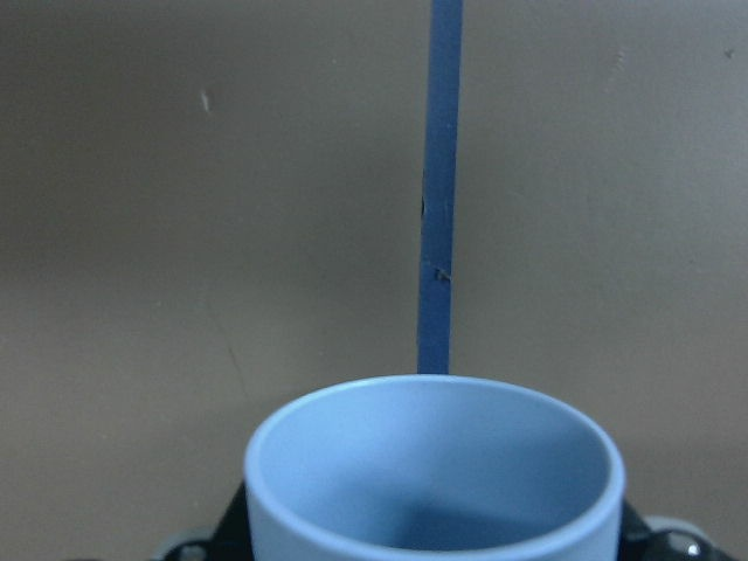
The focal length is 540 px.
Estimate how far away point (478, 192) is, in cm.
17.1
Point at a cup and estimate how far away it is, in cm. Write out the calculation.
Location: (411, 466)
Edges: (244, 468), (623, 468)
Apparent size = 623 - 244 = 379 px
Actual size: about 9.7 cm
Distance = focal length * actual size / apparent size = 540 * 9.7 / 379 = 13.8 cm
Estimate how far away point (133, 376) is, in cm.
16.8
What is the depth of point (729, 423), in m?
0.17
